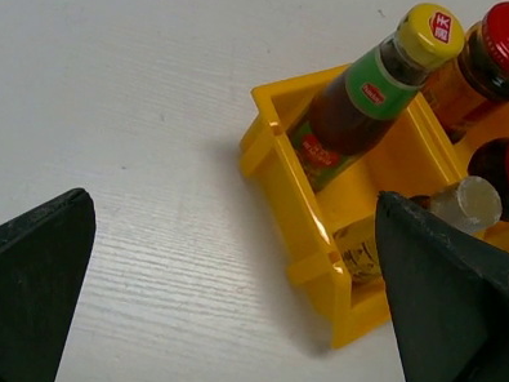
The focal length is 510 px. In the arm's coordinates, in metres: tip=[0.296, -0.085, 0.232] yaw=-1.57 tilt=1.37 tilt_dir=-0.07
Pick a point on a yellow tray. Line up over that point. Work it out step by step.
Yellow tray: pixel (416, 161)
Spot straight below the gripper: (141, 314)
Gap right in the picture ≈ 0.184 m
Gap up in the picture ≈ 0.108 m
Picture right, in the arm's axes = (cos(yaw), sin(yaw)) = (cos(-1.57), sin(-1.57)) = (0.001, -1.000)
Picture up, in the arm's axes = (-sin(yaw), cos(yaw)) = (1.000, 0.001)
Move = gap right × picture right + gap up × picture up = 0.184 × (0.001, -1.000) + 0.108 × (1.000, 0.001) = (0.108, -0.184) m
New position = tip + move = (0.296, -0.085) + (0.108, -0.184) = (0.404, -0.269) m
Length of the move = √(0.108² + (-0.184)²) = 0.213 m
Lined up already (within 0.02 m)? 0.213 ≥ 0.02, so no
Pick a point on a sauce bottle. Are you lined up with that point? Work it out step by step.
Sauce bottle: pixel (353, 112)
Spot straight below the gripper: (141, 314)
Gap right in the picture ≈ 0.099 m
Gap up in the picture ≈ 0.101 m
Picture right, in the arm's axes = (cos(yaw), sin(yaw)) = (cos(-1.57), sin(-1.57)) = (0.001, -1.000)
Picture up, in the arm's axes = (-sin(yaw), cos(yaw)) = (1.000, 0.001)
Move = gap right × picture right + gap up × picture up = 0.099 × (0.001, -1.000) + 0.101 × (1.000, 0.001) = (0.101, -0.099) m
New position = tip + move = (0.296, -0.085) + (0.101, -0.099) = (0.397, -0.184) m
Length of the move = √(0.101² + (-0.099)²) = 0.141 m
Lined up (within 0.02 m)? 0.141 ≥ 0.02, so no
